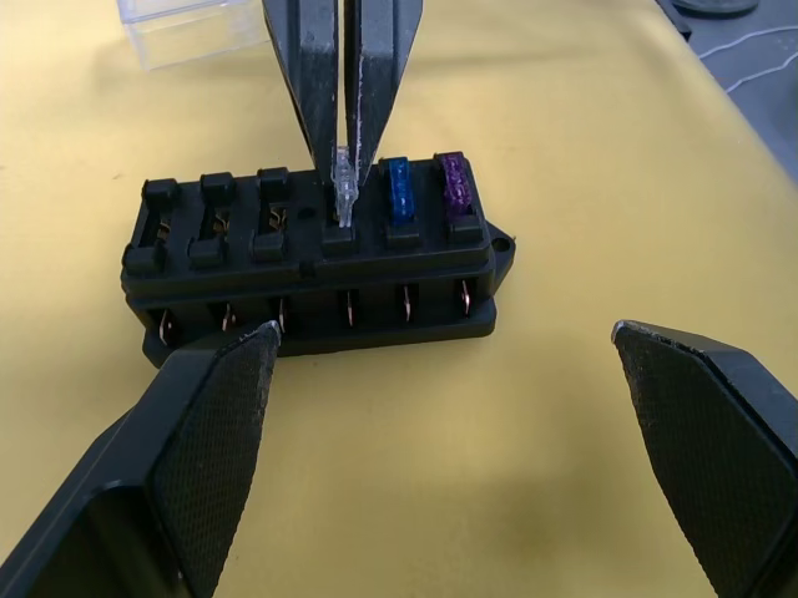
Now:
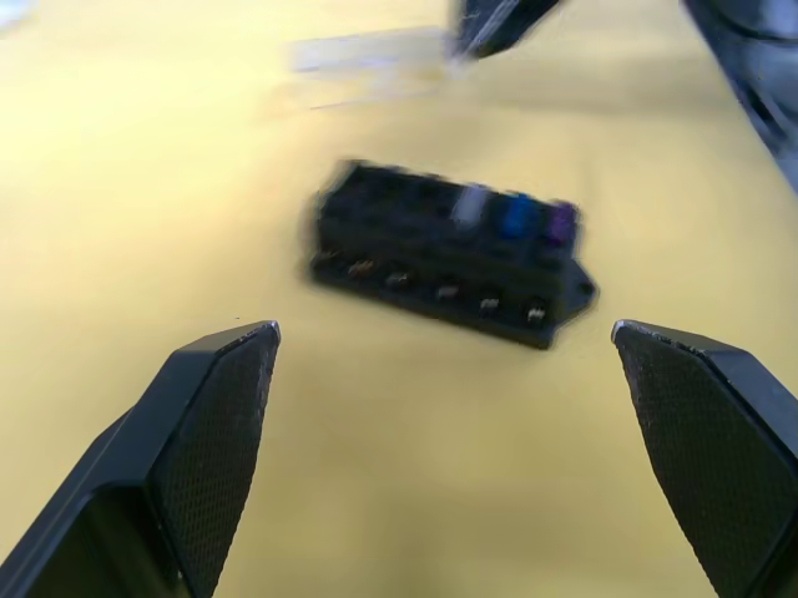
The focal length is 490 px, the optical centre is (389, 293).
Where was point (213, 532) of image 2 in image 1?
on the gripper
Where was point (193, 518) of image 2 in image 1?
on the gripper
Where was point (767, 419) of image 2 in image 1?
on the gripper
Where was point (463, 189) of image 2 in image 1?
moved
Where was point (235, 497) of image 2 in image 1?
on the gripper
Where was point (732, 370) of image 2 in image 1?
on the gripper
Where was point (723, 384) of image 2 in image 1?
on the gripper
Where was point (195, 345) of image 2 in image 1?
on the gripper
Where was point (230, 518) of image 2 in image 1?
on the gripper
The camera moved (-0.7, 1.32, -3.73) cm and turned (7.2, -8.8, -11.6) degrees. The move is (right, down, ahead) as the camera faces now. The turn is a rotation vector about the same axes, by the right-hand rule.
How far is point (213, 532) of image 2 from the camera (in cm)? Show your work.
In image 1: it moves with the camera, so can't triangulate
Estimated depth ≈ 7.0 cm
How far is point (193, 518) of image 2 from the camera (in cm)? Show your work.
In image 1: it moves with the camera, so can't triangulate
Estimated depth ≈ 6.4 cm
